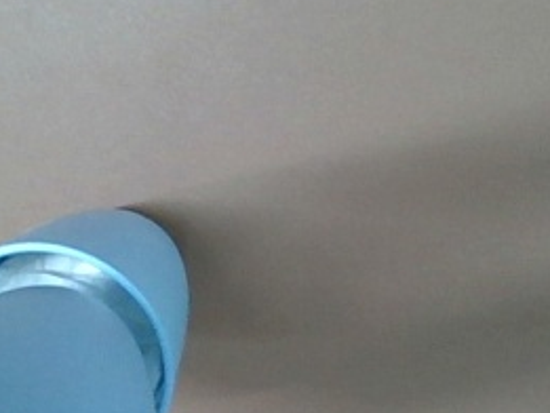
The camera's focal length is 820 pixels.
From the camera's point of view, is pixel (371, 363) more than 15 cm away?
Answer: Yep.
If I'm looking through this camera, how far away is pixel (511, 392)?
Answer: Relative to the camera, pixel (511, 392) sits at a depth of 34.9 cm.
What's the distance to pixel (234, 49) from the camera position?
Answer: From the look of it, pixel (234, 49) is 32.4 cm from the camera.
